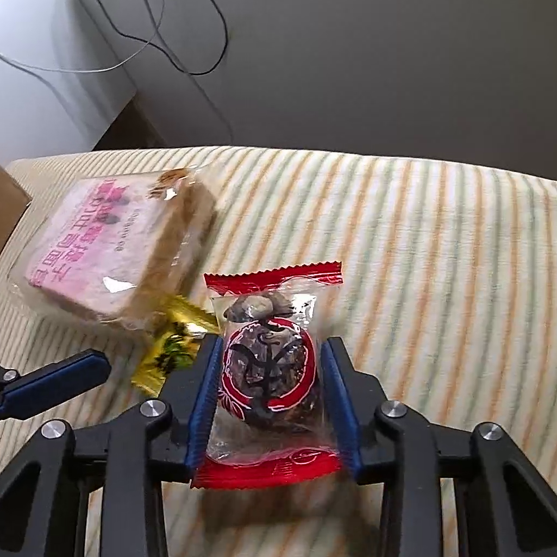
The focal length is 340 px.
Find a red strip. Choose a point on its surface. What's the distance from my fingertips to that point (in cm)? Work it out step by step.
Where the fingertips would meet: pixel (270, 353), depth ≈ 12.9 cm
Red strip: pixel (327, 274), depth ≈ 12.3 cm
Ahead = object depth - fingertip depth = 12.3 - 12.9 = -0.6 cm
Right of the fingertips ≈ 2.1 cm
Down from the fingertips ≈ -3.2 cm
Total distance = √(ahead² + right² + down²) = √((-0.6)² + 2.1² + (-3.2)²) = 3.9 cm
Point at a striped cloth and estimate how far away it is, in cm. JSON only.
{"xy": [542, 308], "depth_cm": 10.1}
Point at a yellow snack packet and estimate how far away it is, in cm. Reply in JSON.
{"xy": [177, 343], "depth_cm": 13.7}
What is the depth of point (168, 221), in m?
0.140
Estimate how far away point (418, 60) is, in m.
0.378
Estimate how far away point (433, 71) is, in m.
0.383
